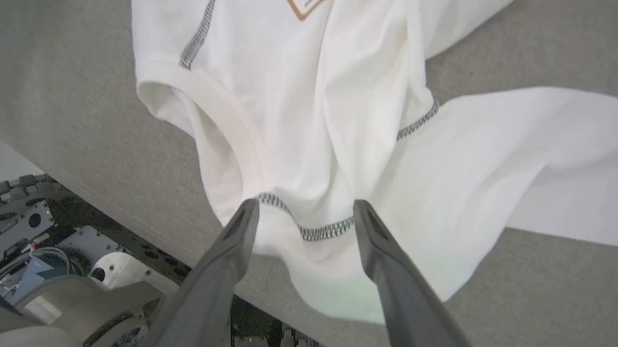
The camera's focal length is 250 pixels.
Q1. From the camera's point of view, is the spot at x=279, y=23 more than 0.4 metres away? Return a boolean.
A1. false

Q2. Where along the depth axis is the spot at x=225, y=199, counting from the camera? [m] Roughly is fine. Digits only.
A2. 0.17

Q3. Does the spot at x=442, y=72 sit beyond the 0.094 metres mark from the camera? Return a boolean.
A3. true

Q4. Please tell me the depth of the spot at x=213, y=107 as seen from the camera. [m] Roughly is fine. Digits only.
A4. 0.17

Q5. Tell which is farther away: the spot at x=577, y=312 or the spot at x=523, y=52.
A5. spot at x=523, y=52

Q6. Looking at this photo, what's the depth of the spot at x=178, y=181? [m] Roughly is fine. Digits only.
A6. 0.19

